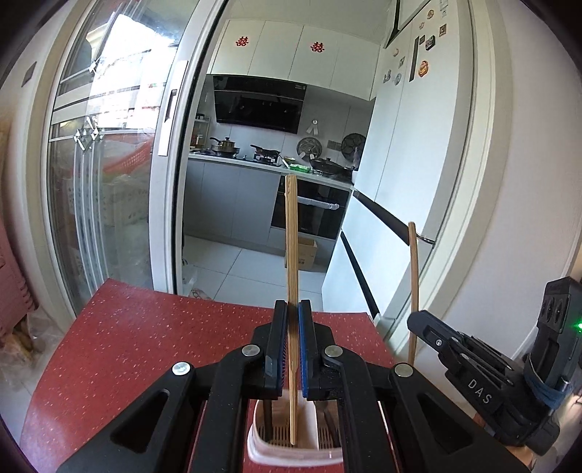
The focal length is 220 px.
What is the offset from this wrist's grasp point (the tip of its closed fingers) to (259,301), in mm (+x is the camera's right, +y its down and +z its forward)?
(-224, 311, 1314)

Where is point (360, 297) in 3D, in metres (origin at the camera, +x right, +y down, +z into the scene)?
(0.271, 0.197, 0.870)

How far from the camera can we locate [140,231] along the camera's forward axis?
1.806 ft

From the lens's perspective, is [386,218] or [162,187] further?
[386,218]

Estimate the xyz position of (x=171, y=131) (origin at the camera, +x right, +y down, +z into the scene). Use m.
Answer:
(-0.256, -0.247, 0.375)

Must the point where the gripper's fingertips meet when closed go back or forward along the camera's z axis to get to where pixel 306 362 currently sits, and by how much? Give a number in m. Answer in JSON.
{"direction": "back", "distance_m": 0.057}

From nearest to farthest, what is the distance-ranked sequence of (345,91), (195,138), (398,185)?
(398,185)
(345,91)
(195,138)

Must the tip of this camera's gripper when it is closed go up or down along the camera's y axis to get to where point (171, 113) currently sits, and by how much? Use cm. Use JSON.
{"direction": "up", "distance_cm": 32.0}

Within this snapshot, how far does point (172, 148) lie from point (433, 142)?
678 mm

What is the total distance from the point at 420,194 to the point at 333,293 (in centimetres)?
85.7

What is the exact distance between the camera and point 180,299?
0.50m

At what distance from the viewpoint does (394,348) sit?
0.54m

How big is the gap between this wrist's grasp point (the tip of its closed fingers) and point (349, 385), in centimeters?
7.4

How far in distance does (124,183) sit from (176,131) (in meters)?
0.23

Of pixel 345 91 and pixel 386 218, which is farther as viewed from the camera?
pixel 345 91

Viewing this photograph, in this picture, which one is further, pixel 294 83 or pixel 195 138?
pixel 195 138

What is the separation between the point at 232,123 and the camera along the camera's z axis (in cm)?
202.0

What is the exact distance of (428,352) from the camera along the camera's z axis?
51.5 centimetres

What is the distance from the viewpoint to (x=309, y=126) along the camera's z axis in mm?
2055

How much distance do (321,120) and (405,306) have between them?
2044 millimetres

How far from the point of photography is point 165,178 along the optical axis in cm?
41.6

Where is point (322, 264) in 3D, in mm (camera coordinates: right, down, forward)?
(262, 145, 2057)

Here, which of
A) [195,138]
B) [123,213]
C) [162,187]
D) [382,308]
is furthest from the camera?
[195,138]

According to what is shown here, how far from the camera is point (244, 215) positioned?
75.94 inches

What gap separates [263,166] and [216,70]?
3.598 feet

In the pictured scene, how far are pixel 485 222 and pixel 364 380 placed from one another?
50.6 centimetres

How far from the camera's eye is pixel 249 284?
1.58 metres
